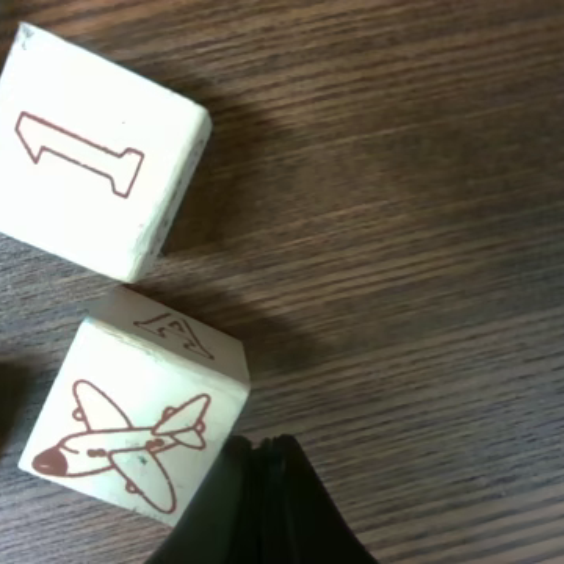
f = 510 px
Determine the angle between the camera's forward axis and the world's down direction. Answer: 13°
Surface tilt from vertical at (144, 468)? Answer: 87°
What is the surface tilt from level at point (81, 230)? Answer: 0°
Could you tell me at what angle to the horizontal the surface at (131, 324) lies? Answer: 89°
